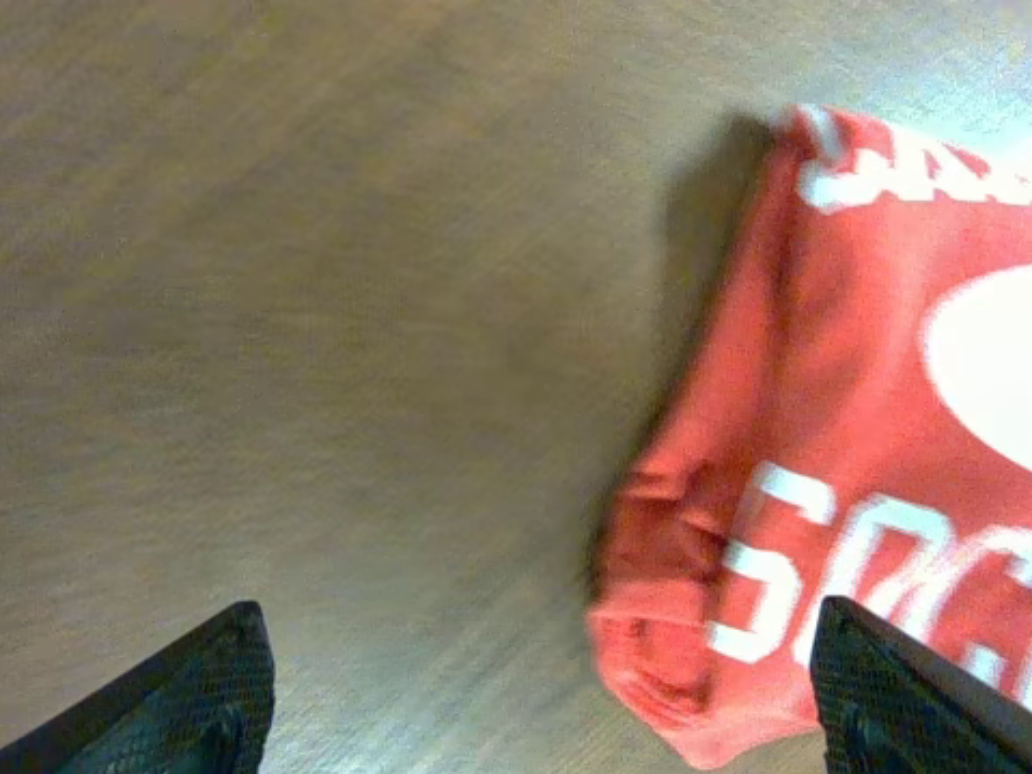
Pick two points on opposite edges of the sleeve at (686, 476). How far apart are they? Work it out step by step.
Actual span ≈ 13.8 cm
Edges: (635, 710), (743, 224)
Span in the image = √((743 - 635)² + (710 - 224)²) = 498 px
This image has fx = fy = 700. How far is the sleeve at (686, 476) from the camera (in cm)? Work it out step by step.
Depth = focal length · actual span / span in the image = 700 · 13.8 / 498 = 19.4 cm
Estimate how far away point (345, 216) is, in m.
0.18
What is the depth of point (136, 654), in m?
0.18
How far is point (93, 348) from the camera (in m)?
0.17
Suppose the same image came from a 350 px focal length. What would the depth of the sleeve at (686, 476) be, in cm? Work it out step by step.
Depth = focal length · actual span / span in the image = 350 · 13.8 / 498 = 9.7 cm
